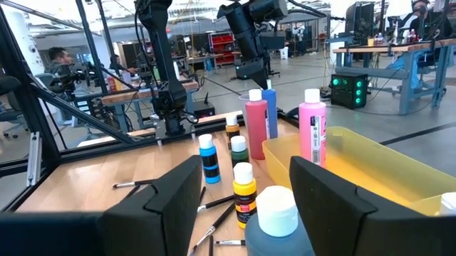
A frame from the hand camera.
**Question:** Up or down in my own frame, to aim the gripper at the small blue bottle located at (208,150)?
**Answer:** The gripper should go down.

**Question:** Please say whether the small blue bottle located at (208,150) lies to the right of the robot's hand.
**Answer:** no

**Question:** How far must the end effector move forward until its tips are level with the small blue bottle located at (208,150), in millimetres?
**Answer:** Something like 316 millimetres.

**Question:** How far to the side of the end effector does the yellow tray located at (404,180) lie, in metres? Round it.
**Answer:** Roughly 0.27 metres to the right.

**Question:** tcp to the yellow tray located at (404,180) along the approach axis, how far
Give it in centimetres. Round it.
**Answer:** That'd be 21 centimetres.

